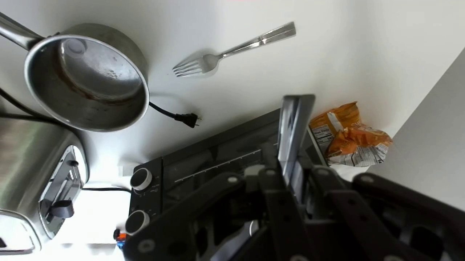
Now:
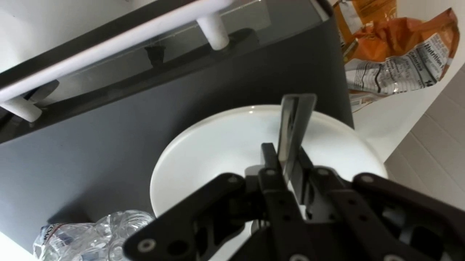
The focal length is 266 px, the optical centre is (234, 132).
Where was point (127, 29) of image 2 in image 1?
hidden
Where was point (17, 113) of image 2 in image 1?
hidden
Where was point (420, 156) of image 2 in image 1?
hidden
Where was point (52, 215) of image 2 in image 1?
out of view
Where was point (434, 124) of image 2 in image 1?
hidden
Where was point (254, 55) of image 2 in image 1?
hidden
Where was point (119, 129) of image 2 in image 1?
hidden
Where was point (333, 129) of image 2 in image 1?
hidden
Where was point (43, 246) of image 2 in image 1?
out of view
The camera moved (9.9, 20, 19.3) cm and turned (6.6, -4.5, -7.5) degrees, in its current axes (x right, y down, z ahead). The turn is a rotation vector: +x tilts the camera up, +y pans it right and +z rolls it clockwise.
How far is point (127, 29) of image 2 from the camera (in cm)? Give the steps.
Match in image 1: hidden, so can't triangulate
Estimated depth ≈ 14.6 cm
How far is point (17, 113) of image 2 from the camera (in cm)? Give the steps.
Match in image 1: hidden, so can't triangulate
Estimated depth ≈ 19.2 cm
